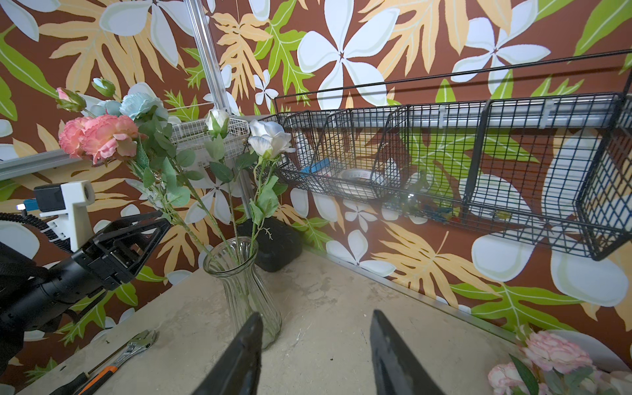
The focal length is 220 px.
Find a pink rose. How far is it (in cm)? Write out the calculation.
Location: (549, 350)
Opposite edges: (549, 370), (565, 339)
Size in pixels = √((565 - 549)² + (370 - 339)²) = 35 px
Physical size ≈ 4.7 cm
Depth = focal length · physical size / size in pixels = 220 · 4.7 / 35 = 29.5 cm
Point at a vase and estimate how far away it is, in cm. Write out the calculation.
Location: (249, 298)
Opposite edges: (224, 242), (270, 343)
Size in pixels = √((270 - 224)² + (343 - 242)²) = 111 px
Physical size ≈ 22.9 cm
Depth = focal length · physical size / size in pixels = 220 · 22.9 / 111 = 45.4 cm
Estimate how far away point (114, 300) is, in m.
0.617
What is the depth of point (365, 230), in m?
0.591
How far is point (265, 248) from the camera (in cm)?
65.5
